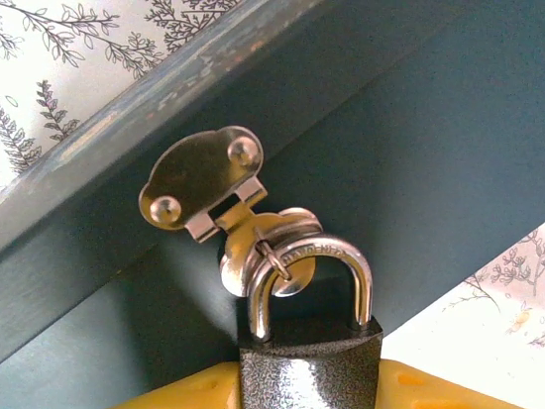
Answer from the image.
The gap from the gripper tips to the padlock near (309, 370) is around 1.5 cm.
